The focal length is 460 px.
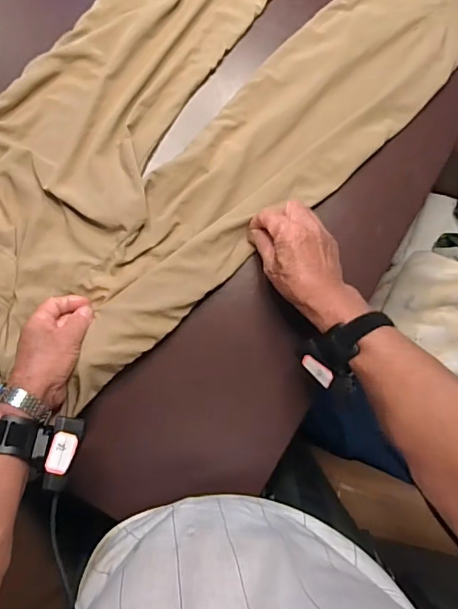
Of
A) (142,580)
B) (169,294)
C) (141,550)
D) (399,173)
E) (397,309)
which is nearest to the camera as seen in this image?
(142,580)

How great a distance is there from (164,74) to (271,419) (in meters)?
0.48

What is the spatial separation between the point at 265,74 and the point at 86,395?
472 millimetres

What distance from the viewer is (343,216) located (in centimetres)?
60.7

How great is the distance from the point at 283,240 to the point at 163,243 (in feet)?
0.52

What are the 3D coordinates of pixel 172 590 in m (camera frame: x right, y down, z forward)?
(-0.042, 0.203, 0.343)

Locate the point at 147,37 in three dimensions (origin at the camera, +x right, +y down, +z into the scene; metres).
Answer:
(-0.113, -0.367, 0.586)

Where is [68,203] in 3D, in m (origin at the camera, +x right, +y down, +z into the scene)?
(-0.204, -0.129, 0.552)

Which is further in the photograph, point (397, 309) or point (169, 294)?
point (397, 309)

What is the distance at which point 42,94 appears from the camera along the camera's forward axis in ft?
1.89

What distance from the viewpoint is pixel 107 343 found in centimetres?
52.7

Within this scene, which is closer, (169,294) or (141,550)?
(141,550)

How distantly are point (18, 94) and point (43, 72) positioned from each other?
0.04 meters

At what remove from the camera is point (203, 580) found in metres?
0.35

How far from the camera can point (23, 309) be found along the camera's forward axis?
1.801 feet

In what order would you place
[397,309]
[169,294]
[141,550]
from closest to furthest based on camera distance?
[141,550] → [169,294] → [397,309]

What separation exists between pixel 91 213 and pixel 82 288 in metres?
0.10

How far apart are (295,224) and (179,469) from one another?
0.34 metres

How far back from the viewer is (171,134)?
60.1 centimetres

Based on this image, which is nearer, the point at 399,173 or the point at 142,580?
the point at 142,580

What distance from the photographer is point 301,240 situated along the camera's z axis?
19.83 inches

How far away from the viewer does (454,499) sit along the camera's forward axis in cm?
37.7

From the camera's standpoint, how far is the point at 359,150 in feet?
1.97
